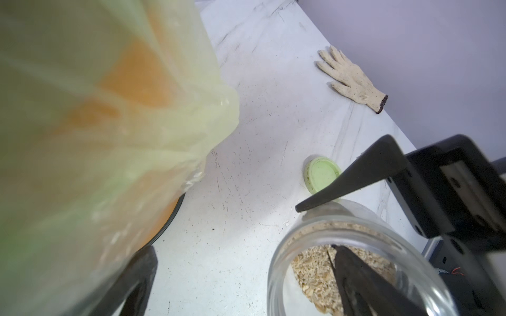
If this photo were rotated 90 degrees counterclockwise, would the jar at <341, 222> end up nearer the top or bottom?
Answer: top
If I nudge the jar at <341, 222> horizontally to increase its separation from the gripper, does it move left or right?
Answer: right
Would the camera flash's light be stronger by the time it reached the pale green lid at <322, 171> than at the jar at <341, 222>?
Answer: no
